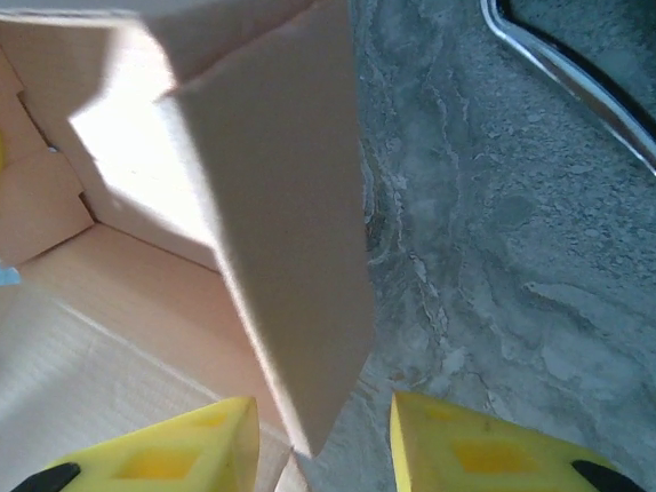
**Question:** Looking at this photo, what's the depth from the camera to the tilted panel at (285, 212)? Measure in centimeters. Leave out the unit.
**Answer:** 7.2

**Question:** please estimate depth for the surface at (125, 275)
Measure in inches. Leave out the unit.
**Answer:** 6.8

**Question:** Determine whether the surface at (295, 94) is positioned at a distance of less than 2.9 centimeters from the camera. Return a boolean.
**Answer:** False

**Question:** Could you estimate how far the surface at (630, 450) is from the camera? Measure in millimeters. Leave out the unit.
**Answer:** 120

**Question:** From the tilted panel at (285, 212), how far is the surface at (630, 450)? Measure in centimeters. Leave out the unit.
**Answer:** 11.7

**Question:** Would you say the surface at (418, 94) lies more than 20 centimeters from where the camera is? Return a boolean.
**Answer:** False

